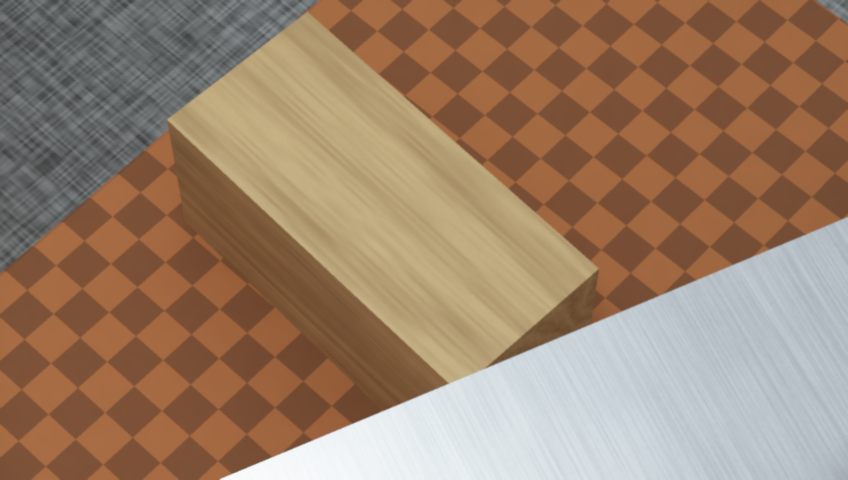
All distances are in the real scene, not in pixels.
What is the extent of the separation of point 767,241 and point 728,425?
0.859 ft

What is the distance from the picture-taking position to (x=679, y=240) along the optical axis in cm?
74.8

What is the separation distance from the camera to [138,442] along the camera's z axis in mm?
711

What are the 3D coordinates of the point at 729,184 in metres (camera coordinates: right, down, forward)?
(0.102, -0.018, 0.758)

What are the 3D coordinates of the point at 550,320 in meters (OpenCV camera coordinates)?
(0.037, 0.024, 0.670)

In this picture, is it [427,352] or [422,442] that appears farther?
[427,352]

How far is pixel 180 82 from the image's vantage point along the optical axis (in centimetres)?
190.9

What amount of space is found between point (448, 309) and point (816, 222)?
6.00 inches

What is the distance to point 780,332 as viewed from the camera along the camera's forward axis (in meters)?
0.504

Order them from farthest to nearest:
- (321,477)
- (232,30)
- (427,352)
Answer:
(232,30) > (427,352) > (321,477)

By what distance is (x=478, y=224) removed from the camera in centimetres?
67.8

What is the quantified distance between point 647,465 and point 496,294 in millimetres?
183

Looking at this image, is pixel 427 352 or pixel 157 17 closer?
pixel 427 352

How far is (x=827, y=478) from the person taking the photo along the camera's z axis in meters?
0.487

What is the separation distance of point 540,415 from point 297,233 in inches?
7.76

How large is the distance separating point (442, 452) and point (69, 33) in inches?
58.72

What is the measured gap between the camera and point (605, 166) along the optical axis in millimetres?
761

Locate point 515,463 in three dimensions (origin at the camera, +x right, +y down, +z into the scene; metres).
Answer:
(0.020, 0.048, 0.488)

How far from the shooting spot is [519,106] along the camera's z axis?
30.43 inches

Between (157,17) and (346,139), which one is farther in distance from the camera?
(157,17)

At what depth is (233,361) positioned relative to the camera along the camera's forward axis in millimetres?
725

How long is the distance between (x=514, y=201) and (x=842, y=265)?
183mm

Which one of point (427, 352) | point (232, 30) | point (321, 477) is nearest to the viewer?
point (321, 477)
